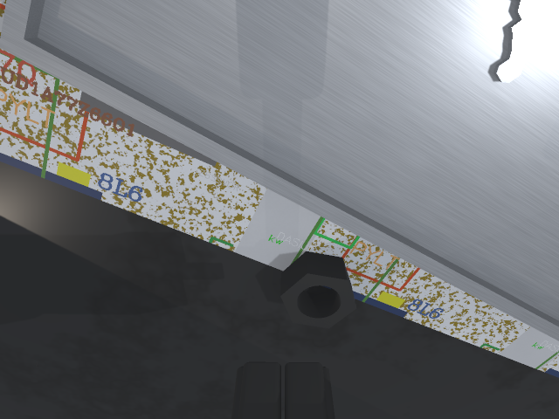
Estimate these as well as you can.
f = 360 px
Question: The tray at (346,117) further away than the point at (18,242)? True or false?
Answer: false

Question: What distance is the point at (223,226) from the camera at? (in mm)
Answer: 170 mm

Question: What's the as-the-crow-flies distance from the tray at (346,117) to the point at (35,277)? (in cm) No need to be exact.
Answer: 18 cm

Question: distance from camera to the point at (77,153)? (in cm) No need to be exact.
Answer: 15 cm

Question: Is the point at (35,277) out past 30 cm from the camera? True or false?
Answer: false

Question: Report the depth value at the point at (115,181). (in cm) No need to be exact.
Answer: 16 cm

